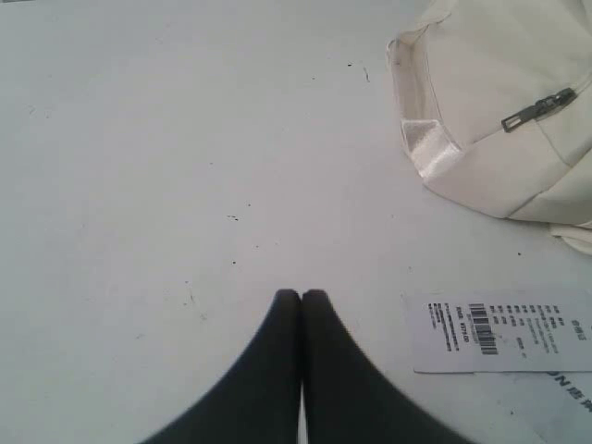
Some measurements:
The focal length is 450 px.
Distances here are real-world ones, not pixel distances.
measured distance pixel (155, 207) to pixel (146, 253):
1.7 inches
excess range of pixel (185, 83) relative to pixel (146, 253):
6.6 inches
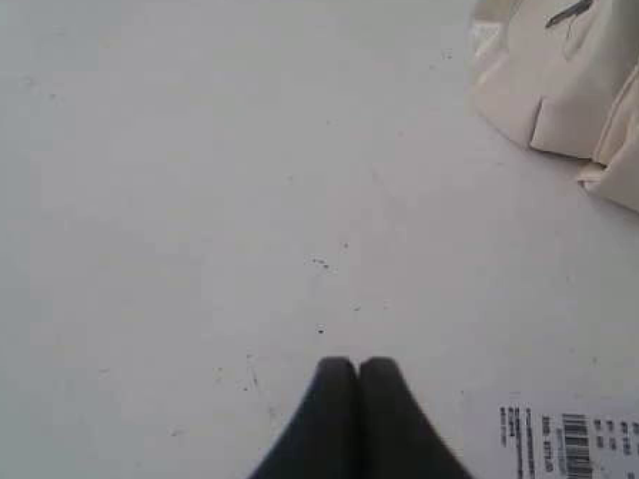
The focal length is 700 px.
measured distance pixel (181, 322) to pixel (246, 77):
8.2 inches
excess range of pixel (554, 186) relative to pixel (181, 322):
2.1 inches
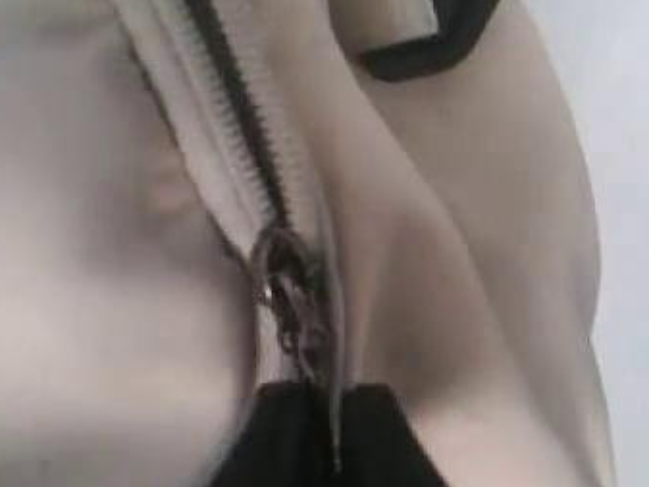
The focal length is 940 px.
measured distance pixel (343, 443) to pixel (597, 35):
12.2 inches
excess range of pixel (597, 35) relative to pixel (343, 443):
10.7 inches
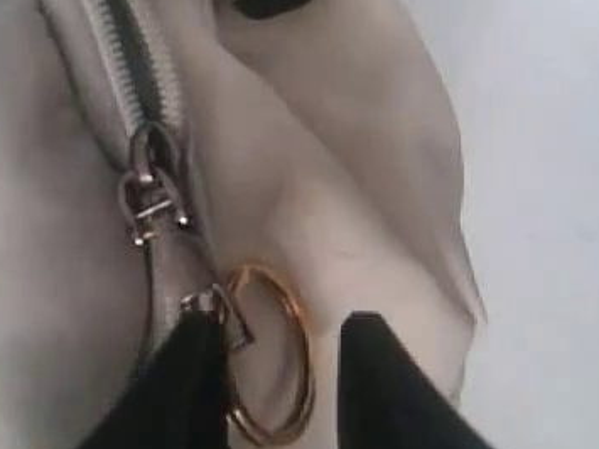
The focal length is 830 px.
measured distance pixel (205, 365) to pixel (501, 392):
10.4 inches
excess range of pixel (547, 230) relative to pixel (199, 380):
10.6 inches
